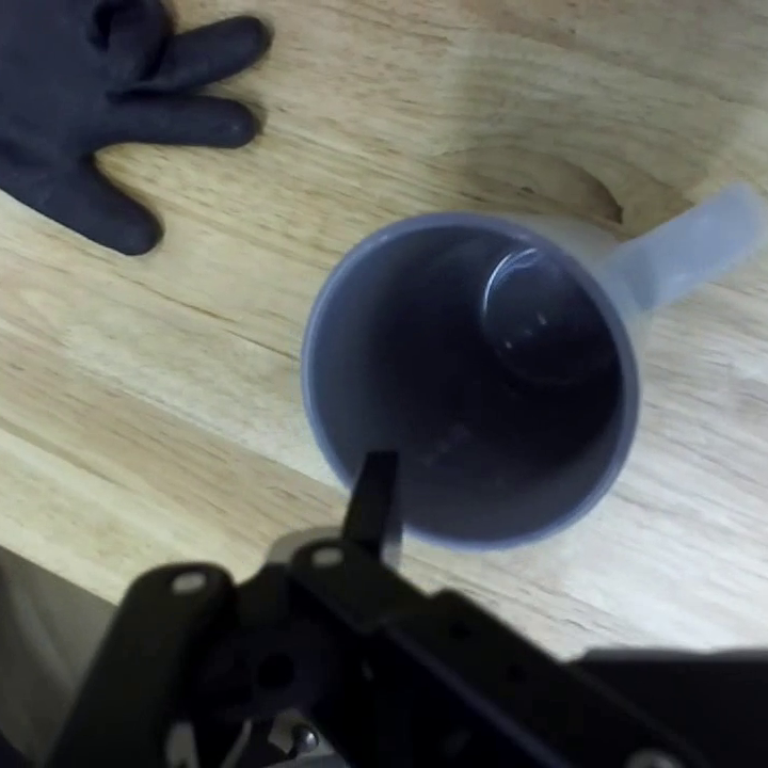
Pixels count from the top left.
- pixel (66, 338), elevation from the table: 0 cm.
